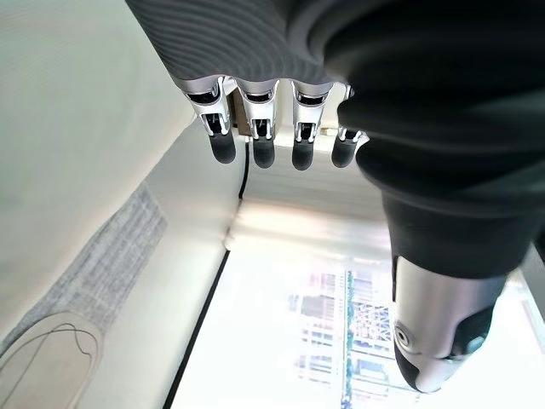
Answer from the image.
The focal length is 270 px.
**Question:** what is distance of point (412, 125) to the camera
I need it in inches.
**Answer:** 2.1 in

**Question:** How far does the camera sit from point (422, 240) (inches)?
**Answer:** 2.6 in

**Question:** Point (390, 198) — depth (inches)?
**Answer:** 2.7 in

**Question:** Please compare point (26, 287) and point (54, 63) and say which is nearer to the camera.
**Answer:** point (54, 63)

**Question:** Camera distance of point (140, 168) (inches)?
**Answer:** 17.6 in

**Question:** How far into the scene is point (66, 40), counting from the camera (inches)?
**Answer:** 11.0 in

